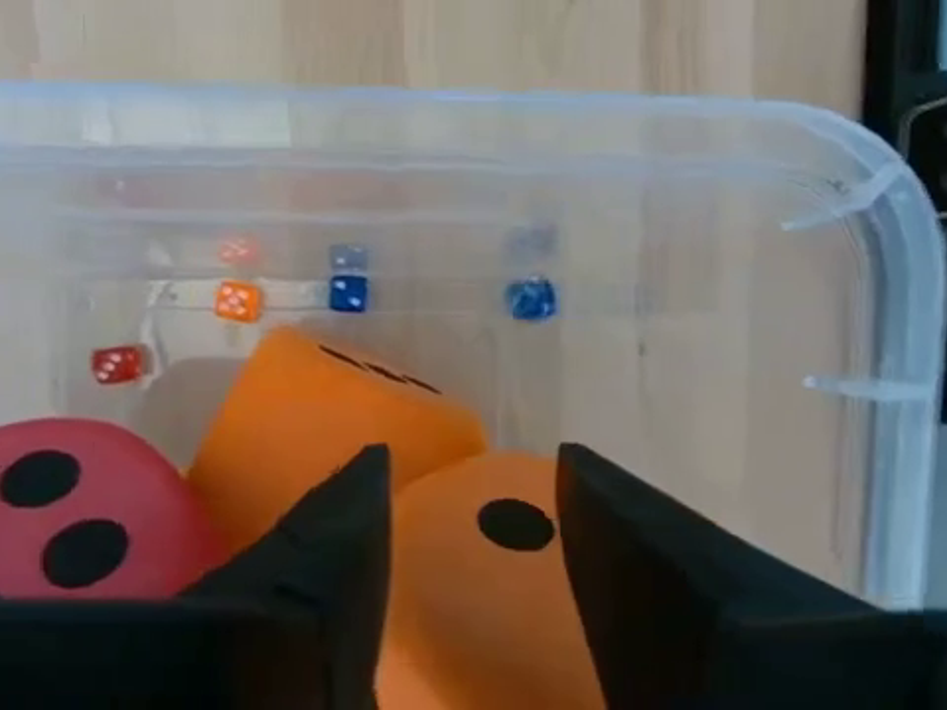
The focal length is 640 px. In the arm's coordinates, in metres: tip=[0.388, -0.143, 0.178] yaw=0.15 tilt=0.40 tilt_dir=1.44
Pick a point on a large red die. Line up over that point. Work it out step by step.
Large red die: pixel (44, 511)
Where the gripper would land: (415, 437)
Offset right in the picture ≈ -0.085 m
Offset up in the picture ≈ -0.011 m
Picture right, in the arm's axes = (cos(yaw), sin(yaw)) = (cos(0.15), sin(0.15)) = (0.989, 0.149)
Picture up, in the arm's axes = (-sin(yaw), cos(yaw)) = (-0.149, 0.989)
Move = offset right × picture right + offset up × picture up = -0.085 × (0.989, 0.149) + (-0.011) × (-0.149, 0.989) = (-0.082, -0.024) m
Goal = tip + move = (0.388, -0.143) + (-0.082, -0.024) = (0.306, -0.167) m
Distance to move = √((-0.082)² + (-0.024)²) = 0.085 m
Already lined up (within 0.02 m)? 0.085 ≥ 0.02, so no
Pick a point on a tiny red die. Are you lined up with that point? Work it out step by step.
Tiny red die: pixel (119, 363)
Where the gripper would land: (415, 437)
Offset right in the picture ≈ -0.109 m
Offset up in the picture ≈ 0.024 m
Picture right, in the arm's axes = (cos(yaw), sin(yaw)) = (cos(0.15), sin(0.15)) = (0.989, 0.149)
Picture up, in the arm's axes = (-sin(yaw), cos(yaw)) = (-0.149, 0.989)
Move = offset right × picture right + offset up × picture up = -0.109 × (0.989, 0.149) + 0.024 × (-0.149, 0.989) = (-0.111, 0.007) m
Goal = tip + move = (0.388, -0.143) + (-0.111, 0.007) = (0.277, -0.136) m
Distance to move = √((-0.111)² + 0.007²) = 0.111 m
Lined up (within 0.02 m)? 0.111 ≥ 0.02, so no
